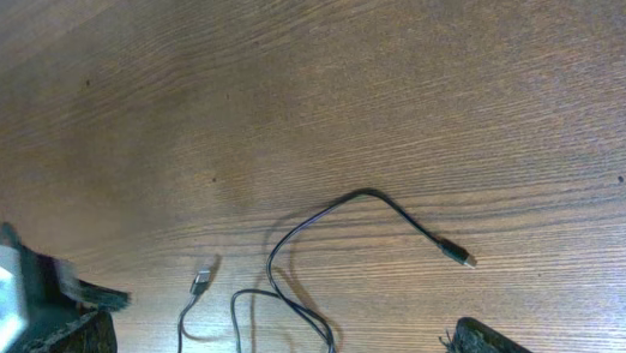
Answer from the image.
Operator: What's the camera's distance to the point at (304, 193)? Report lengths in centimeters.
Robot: Approx. 32.2 cm
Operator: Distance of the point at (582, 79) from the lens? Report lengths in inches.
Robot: Approx. 9.5 in
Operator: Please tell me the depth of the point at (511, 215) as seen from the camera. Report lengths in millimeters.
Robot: Approx. 263 mm
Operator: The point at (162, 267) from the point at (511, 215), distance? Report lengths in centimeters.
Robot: Approx. 32.7 cm
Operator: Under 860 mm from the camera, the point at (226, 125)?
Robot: Yep
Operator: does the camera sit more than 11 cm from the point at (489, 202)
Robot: Yep
